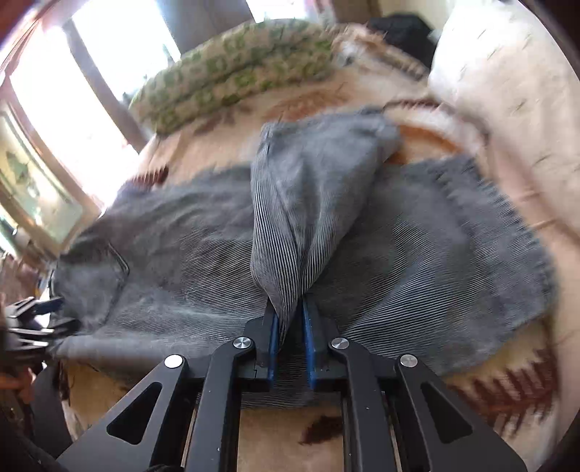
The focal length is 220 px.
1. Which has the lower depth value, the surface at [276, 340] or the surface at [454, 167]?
the surface at [276, 340]
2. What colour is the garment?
The garment is dark grey.
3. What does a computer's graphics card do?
It processes and produces the images shown on the screen.
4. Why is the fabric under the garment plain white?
It isn't plain white; it's beige with a brown pattern.
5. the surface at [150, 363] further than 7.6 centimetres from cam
yes
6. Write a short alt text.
A gripper's dark fingers hold a bunched-up part of a dark grey garment lying on patterned fabric.
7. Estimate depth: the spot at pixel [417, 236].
approximately 12.6 centimetres
